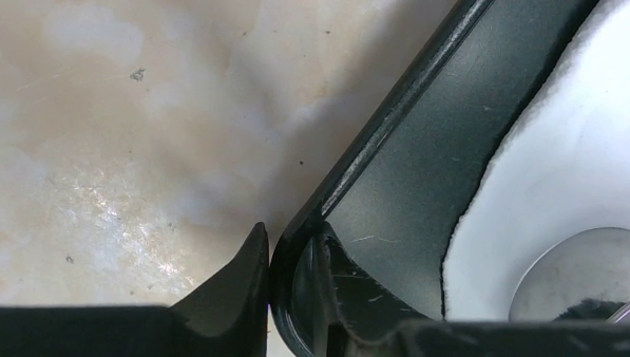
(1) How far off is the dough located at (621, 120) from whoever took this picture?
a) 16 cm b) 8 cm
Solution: a
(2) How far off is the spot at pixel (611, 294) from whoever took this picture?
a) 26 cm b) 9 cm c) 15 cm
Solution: c
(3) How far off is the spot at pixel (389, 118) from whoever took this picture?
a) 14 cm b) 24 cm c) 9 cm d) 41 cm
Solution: a
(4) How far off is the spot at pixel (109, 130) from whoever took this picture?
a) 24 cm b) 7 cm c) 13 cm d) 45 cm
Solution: c
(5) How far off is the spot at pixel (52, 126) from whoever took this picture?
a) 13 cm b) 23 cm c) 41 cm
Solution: a
